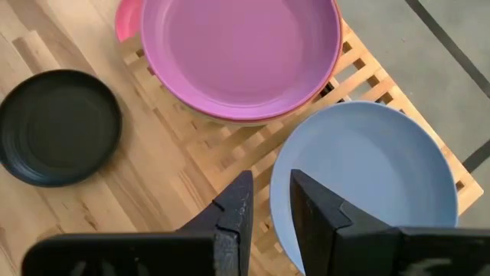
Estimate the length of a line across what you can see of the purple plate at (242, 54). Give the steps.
Real span ≈ 18.0 cm
Edge pixels: (148, 60), (336, 60)
Apparent span = 336 - 148 = 188 px
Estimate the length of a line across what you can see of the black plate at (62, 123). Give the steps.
Real span ≈ 19.5 cm
Edge pixels: (60, 70), (60, 185)
Apparent span = 185 - 70 = 115 px
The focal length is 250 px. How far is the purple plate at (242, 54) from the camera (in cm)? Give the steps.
Distance from the camera = focal length * real span / apparent span = 250 * 18.0 / 188 = 23.9 cm
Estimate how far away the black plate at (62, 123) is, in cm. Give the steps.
Distance from the camera = focal length * real span / apparent span = 250 * 19.5 / 115 = 42.4 cm
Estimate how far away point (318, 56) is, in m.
0.26
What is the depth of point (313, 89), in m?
0.24
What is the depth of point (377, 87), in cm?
30.5
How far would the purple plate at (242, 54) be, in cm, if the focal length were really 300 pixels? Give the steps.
Distance from the camera = focal length * real span / apparent span = 300 * 18.0 / 188 = 28.7 cm
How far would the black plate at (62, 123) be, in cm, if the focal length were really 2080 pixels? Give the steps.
Distance from the camera = focal length * real span / apparent span = 2080 * 19.5 / 115 = 352.7 cm
